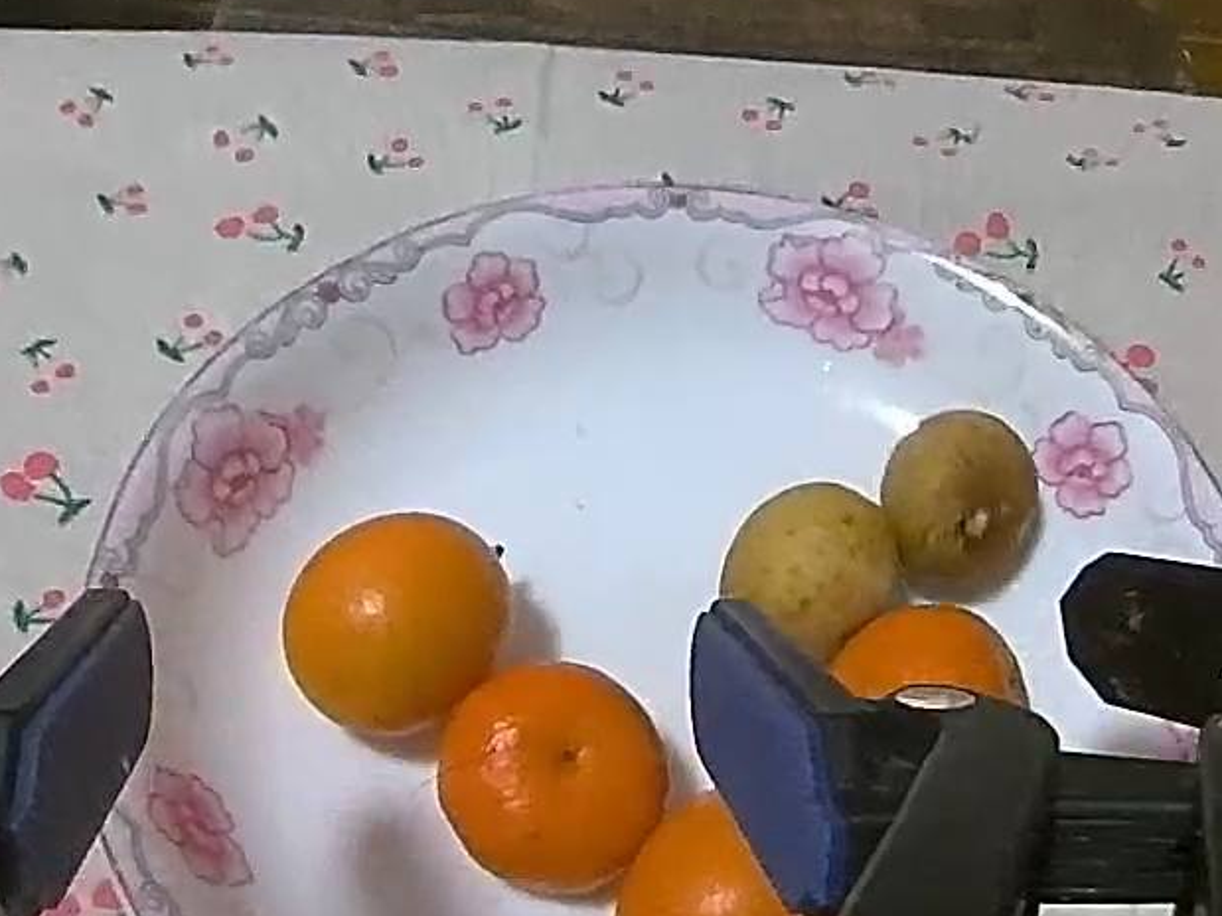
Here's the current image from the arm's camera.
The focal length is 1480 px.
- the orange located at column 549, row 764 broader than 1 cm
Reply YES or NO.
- YES
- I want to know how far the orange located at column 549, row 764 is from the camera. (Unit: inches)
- Depth: 7.8 in.
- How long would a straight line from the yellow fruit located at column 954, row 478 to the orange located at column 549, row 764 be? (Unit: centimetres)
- Around 8.4 cm.
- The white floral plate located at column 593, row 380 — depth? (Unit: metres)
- Roughly 0.273 m.
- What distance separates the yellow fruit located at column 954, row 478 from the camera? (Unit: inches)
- I'd estimate 9.1 in.
